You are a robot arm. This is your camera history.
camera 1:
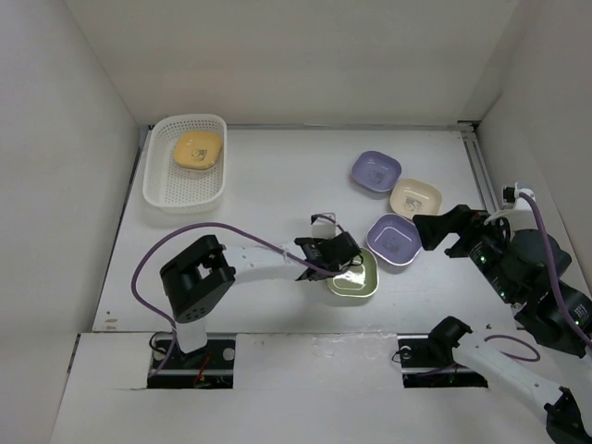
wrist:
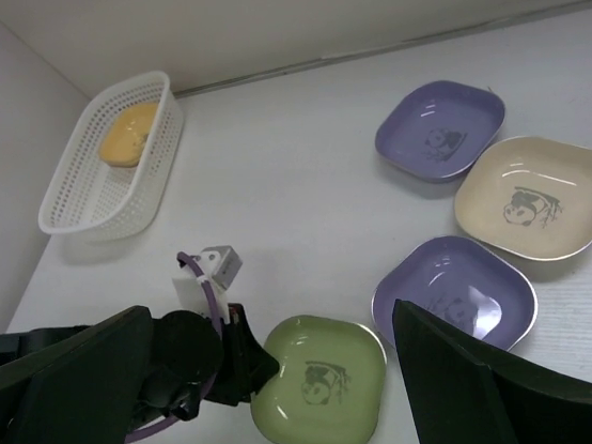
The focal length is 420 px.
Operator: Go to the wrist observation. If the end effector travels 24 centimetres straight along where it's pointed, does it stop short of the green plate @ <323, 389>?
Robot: No.
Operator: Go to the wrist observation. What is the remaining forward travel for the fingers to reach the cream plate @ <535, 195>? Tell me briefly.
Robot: 27.9 centimetres or so.
